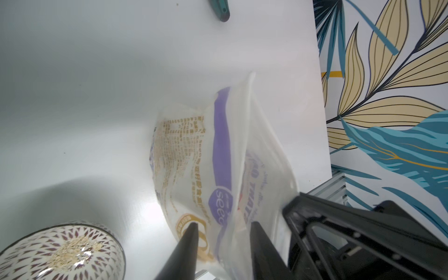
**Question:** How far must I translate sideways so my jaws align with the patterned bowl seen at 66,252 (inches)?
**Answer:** Left by 7.5 in

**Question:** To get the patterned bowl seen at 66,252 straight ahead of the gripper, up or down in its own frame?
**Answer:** Down

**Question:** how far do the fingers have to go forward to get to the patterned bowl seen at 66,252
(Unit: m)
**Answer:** 0.050 m

